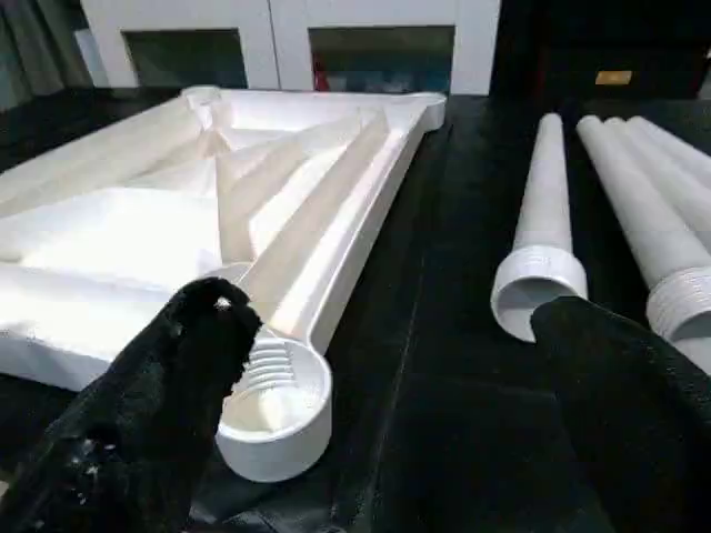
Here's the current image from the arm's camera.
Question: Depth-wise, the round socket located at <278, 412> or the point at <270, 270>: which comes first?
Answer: The round socket located at <278, 412>.

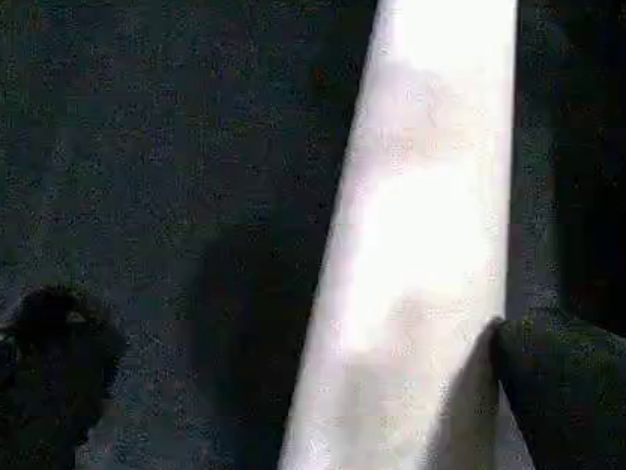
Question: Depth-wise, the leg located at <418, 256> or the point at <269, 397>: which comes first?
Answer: The leg located at <418, 256>.

